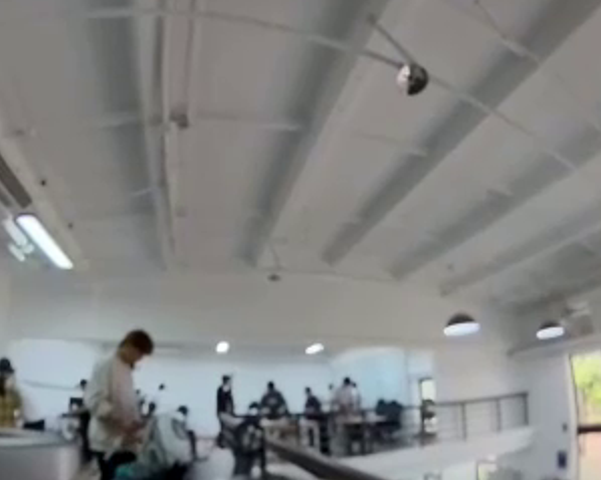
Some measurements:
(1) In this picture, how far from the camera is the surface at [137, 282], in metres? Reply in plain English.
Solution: The depth is 4.94 m.
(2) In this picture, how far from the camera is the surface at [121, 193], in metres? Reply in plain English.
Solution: The depth is 3.62 m.
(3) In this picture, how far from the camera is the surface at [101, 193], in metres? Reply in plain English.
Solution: The depth is 3.51 m.
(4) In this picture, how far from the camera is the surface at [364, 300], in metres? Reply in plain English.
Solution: The depth is 6.20 m.
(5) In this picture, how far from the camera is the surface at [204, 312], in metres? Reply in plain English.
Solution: The depth is 5.11 m.
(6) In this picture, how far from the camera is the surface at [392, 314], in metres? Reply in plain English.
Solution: The depth is 6.27 m.
